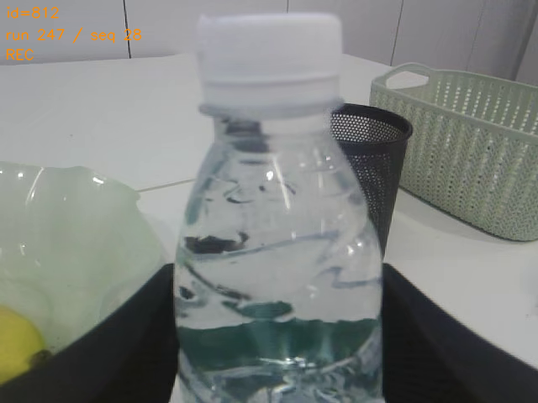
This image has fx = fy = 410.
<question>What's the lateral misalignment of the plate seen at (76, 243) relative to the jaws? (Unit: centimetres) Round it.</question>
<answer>Roughly 13 cm left for the plate seen at (76, 243).</answer>
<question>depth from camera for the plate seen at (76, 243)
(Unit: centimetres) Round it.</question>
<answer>27 cm.</answer>
